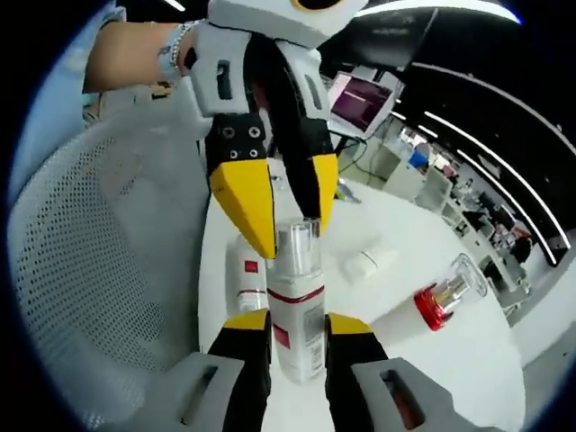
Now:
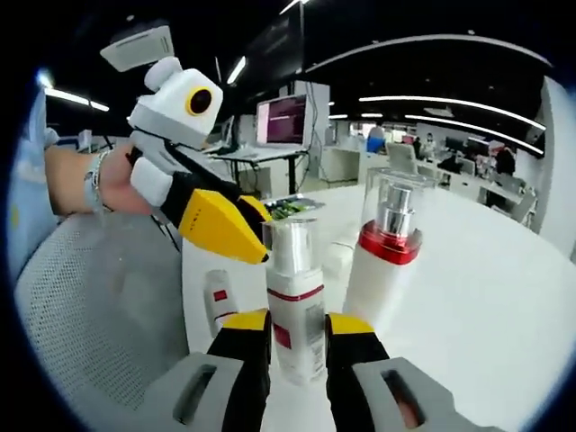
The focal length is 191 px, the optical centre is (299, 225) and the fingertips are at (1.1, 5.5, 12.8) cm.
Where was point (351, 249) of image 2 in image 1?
[375, 266]
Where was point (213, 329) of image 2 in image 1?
[234, 305]
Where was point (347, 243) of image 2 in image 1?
[373, 258]
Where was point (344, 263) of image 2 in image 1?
[365, 278]
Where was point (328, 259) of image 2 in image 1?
[354, 268]
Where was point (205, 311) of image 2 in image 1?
[224, 282]
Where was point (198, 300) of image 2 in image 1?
[218, 264]
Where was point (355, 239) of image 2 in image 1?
[379, 258]
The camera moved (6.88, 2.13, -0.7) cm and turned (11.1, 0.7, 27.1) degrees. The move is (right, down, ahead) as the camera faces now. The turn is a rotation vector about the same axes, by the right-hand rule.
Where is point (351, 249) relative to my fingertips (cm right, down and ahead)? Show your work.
In image 1: (375, 266)
Lens distortion: too large to triangulate
Depth by eye ≈ 27.6 cm
Right of the camera ≈ 7.7 cm
Down from the camera ≈ 3.6 cm
From the fingertips = (right, down, depth) - fingertips = (7.7, 3.6, 27.6) - (1.1, 5.5, 12.8) = (6.6, -1.9, 14.8) cm
Between the fingers? no
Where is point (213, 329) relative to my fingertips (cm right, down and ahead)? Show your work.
In image 1: (234, 305)
Lens distortion: too large to triangulate
Depth by eye ≈ 16.7 cm
Right of the camera ≈ -9.2 cm
Down from the camera ≈ 11.2 cm
From the fingertips = (right, down, depth) - fingertips = (-9.2, 11.2, 16.7) - (1.1, 5.5, 12.8) = (-10.3, 5.7, 3.9) cm
Between the fingers? no
